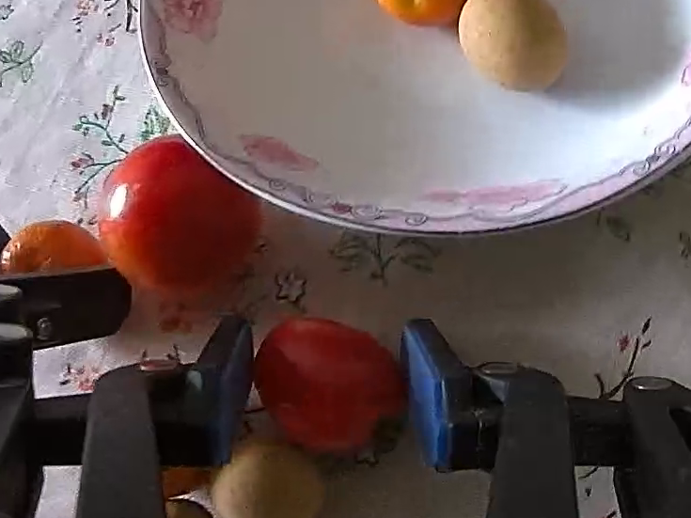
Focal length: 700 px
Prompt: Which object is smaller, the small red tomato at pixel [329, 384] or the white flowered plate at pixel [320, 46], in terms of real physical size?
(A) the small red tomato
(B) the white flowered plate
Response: (A)

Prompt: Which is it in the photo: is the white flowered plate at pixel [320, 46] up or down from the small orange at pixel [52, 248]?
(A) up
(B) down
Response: (A)

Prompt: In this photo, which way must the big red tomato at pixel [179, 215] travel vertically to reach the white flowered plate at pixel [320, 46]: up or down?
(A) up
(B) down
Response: (A)

